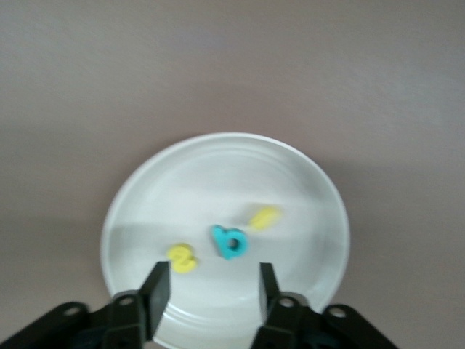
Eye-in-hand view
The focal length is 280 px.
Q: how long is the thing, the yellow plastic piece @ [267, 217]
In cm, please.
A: 2.6 centimeters
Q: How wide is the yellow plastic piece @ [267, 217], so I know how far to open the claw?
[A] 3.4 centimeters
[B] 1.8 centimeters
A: [B]
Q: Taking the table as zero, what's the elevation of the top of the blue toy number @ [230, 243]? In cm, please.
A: 1.5 centimeters
